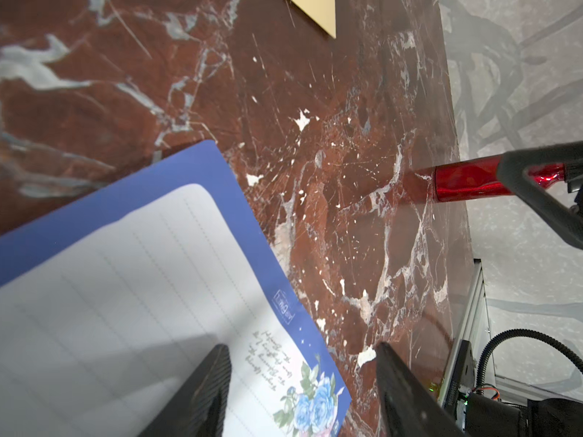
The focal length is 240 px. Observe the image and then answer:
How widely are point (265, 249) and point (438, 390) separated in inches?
12.07

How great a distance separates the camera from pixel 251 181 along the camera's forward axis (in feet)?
0.377

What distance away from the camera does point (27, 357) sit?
0.065 metres

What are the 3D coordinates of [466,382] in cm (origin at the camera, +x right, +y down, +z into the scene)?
(24.2, 21.2, 32.8)

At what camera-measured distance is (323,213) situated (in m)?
0.151

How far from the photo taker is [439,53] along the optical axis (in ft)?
1.202

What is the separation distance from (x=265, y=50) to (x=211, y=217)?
8.4 centimetres

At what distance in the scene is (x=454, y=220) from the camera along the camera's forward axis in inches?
14.90

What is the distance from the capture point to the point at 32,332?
0.066 meters

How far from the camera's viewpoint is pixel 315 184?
0.147 metres

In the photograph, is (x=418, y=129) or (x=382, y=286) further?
(x=418, y=129)

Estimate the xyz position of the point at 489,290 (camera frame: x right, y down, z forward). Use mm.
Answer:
(439, 148, 520)

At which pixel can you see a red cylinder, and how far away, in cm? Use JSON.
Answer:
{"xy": [463, 183], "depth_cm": 29.4}

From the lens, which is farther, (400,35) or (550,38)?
(550,38)

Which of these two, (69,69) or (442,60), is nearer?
(69,69)

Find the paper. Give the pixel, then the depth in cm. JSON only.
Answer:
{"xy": [126, 283], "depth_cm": 8.0}

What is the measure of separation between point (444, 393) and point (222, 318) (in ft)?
1.065

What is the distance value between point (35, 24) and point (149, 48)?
2.8cm

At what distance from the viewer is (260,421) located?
4.39 inches
